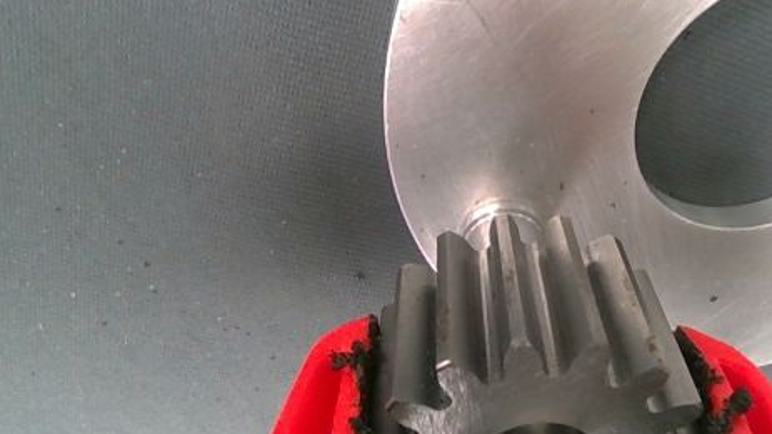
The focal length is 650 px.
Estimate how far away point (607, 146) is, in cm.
11.6
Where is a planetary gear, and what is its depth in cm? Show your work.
Pixel: (529, 393)
Endpoints: (376, 409), (681, 353)
Apparent size = √((681 − 376)² + (409 − 353)²) = 310 px
Actual size ≈ 3.8 cm
Distance = focal length × actual size ÷ apparent size = 650 × 3.8 ÷ 310 = 8.0 cm
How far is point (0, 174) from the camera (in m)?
0.114
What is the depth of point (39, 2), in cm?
9.9
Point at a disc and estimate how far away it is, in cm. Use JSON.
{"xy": [587, 15], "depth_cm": 10.3}
